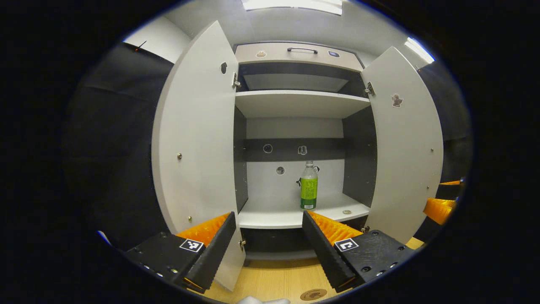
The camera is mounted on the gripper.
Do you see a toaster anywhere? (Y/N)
N
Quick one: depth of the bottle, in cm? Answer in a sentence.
It's 43.8 cm away.
